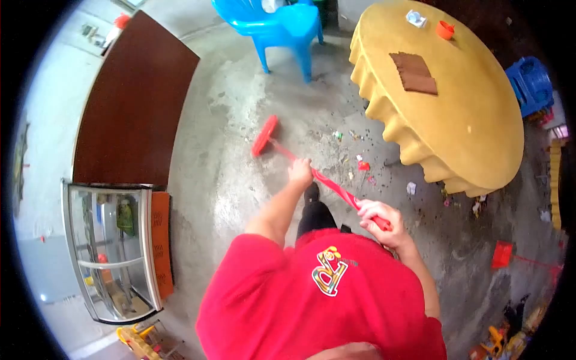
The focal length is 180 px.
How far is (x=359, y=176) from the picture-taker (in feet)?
4.037

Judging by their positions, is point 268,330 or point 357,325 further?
point 357,325

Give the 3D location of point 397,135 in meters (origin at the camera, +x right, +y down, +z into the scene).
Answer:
(0.402, -0.204, 0.600)

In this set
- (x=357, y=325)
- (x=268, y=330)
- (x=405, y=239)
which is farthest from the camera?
(x=405, y=239)

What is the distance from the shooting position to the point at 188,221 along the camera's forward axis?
1479 millimetres

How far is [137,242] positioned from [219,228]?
0.783 meters

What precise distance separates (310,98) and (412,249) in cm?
126.0

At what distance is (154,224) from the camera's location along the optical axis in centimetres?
122.4

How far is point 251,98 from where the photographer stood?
1359mm

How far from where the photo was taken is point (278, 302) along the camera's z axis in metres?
0.179

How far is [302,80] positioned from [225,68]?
750mm

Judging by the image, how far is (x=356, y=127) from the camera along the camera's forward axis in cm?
122.6

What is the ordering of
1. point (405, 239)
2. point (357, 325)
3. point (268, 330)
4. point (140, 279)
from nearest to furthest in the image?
point (268, 330), point (357, 325), point (405, 239), point (140, 279)

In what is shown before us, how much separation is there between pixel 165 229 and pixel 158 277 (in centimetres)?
48.1

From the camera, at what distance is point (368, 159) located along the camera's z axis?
120.7 centimetres

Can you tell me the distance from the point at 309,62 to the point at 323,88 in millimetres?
255

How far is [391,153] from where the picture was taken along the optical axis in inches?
45.26

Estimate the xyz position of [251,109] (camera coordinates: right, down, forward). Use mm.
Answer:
(-330, -636, 1372)

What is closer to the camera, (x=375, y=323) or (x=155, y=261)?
(x=375, y=323)

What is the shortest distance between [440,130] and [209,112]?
64.41 inches

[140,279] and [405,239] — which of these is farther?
[140,279]

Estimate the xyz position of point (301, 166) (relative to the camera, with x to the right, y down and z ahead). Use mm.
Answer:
(30, -73, 615)

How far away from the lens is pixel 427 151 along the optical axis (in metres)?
0.516
